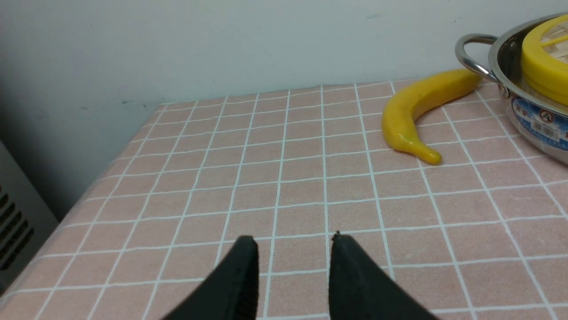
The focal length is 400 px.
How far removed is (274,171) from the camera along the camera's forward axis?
41.1cm

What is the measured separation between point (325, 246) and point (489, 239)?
120mm

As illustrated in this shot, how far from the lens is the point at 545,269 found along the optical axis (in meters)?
0.270

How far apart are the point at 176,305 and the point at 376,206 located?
0.179 metres

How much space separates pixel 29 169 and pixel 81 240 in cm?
41.6

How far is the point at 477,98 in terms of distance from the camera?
0.457 metres

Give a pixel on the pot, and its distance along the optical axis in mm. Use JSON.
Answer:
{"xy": [533, 124], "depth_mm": 341}

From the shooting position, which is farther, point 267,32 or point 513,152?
point 267,32

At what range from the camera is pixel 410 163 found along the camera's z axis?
1.263ft

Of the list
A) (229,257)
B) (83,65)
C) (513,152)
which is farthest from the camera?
(83,65)

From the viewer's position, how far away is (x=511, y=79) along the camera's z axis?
40.2cm

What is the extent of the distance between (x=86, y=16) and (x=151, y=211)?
29.8 cm

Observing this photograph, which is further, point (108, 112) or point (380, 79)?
point (108, 112)

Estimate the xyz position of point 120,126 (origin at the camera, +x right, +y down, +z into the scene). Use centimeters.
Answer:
(-25.5, -6.0, 62.2)

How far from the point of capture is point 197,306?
3.07 inches

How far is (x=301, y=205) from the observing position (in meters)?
0.362

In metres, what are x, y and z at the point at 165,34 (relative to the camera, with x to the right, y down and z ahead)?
(-0.157, -0.170, 0.526)

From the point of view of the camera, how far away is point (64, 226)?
39.3 cm
